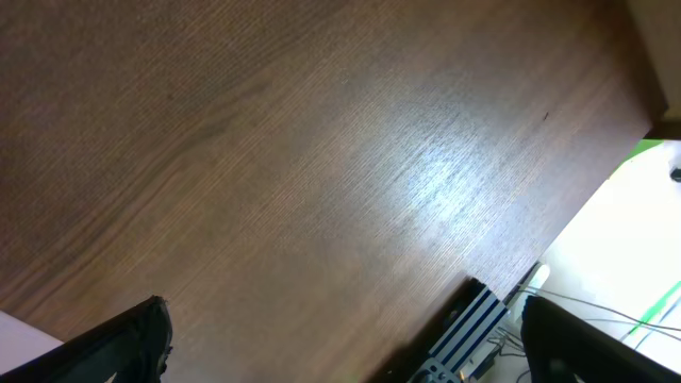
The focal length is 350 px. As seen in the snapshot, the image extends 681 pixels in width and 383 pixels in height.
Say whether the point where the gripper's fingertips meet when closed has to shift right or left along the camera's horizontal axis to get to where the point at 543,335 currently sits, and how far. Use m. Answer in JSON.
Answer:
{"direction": "right", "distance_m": 0.051}

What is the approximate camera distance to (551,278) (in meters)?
0.495

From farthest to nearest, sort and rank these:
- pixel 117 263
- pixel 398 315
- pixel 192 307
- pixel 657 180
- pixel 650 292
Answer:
pixel 650 292
pixel 657 180
pixel 398 315
pixel 192 307
pixel 117 263

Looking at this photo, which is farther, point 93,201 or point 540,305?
point 93,201

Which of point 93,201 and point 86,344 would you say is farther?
point 93,201

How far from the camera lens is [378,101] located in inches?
13.31

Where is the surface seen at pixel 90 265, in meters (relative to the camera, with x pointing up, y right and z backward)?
(-0.063, -0.205, -0.285)

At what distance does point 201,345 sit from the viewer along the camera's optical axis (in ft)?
1.080

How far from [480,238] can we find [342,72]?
0.841ft

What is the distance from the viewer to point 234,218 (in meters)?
0.315

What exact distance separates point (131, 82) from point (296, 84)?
131mm

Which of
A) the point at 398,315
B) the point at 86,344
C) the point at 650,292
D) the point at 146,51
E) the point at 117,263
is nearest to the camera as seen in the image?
the point at 86,344

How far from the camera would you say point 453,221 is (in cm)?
39.8

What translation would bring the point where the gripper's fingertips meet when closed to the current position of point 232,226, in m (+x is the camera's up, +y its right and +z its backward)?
(0.002, -0.096, -0.222)

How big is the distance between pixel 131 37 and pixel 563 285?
0.607 metres

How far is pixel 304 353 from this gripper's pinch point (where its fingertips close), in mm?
310

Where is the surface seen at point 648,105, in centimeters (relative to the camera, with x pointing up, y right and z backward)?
(11.5, 42.4, -46.6)

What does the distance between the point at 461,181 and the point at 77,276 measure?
380 mm

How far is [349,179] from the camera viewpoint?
34.5 centimetres

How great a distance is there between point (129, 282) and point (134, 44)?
197 millimetres

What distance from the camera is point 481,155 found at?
0.391m

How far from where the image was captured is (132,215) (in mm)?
287

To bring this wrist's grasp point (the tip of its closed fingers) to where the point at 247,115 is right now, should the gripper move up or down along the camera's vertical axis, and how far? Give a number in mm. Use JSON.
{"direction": "up", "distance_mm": 100}

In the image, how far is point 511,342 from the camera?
468 millimetres

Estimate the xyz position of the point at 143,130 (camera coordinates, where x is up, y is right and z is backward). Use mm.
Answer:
(48, -157, -277)

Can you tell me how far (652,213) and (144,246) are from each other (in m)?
0.706

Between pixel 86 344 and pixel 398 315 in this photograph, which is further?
pixel 398 315
